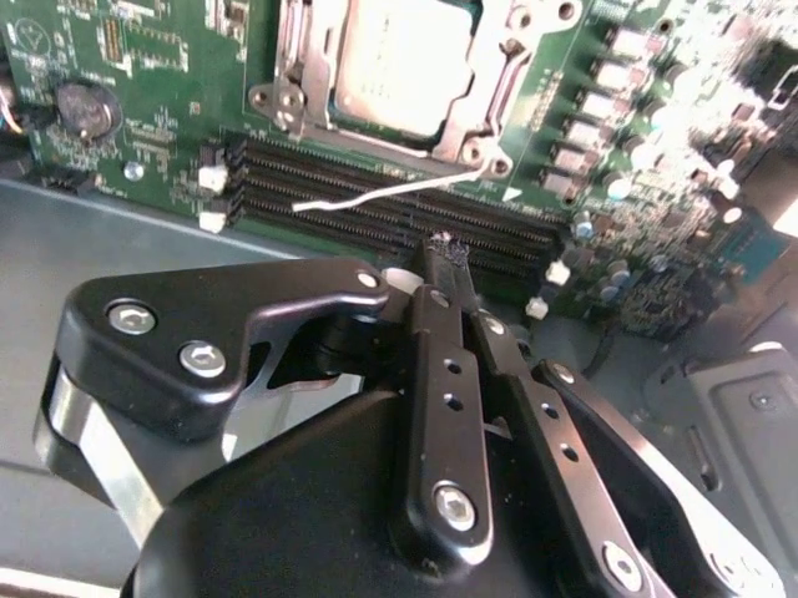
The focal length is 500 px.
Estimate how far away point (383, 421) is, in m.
0.081
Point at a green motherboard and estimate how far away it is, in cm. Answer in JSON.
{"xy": [632, 131], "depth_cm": 17.8}
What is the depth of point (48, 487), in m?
0.128
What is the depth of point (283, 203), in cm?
20.9
